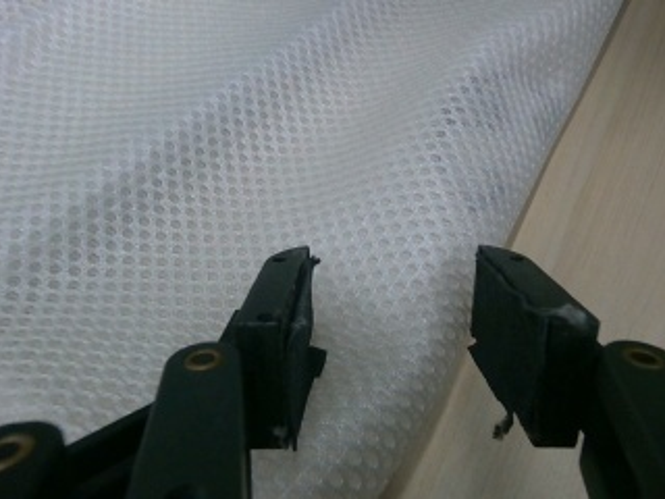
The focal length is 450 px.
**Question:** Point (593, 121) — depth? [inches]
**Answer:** It's about 6.2 inches away.

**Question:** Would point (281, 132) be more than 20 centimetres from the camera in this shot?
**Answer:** no

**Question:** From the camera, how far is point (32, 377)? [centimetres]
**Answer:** It's 10.1 centimetres away.

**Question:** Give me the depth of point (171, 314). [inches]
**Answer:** That's 4.5 inches.

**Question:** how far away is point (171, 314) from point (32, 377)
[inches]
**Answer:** Just about 1.2 inches.

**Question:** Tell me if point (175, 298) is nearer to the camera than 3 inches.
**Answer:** no

